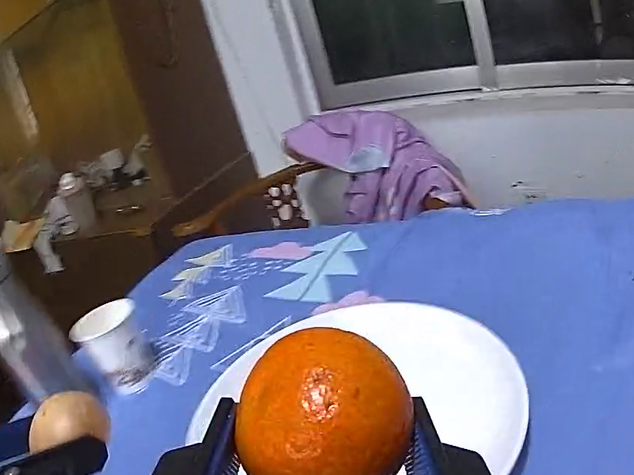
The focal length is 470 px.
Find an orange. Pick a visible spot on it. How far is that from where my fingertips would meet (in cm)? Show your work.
Where the fingertips would meet: pixel (327, 421), depth ≈ 12.9 cm
Orange: pixel (325, 432), depth ≈ 10.1 cm
Ahead = object depth − fingertip depth = 10.1 − 12.9 = -2.8 cm
Right of the fingertips ≈ -0.1 cm
Down from the fingertips ≈ -0.5 cm
Straight-line distance = √(ahead² + right² + down²) = √((-2.8)² + (-0.1)² + (-0.5)²) = 2.8 cm
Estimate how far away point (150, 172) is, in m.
1.323
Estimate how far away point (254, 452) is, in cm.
10.6
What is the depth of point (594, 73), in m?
1.123
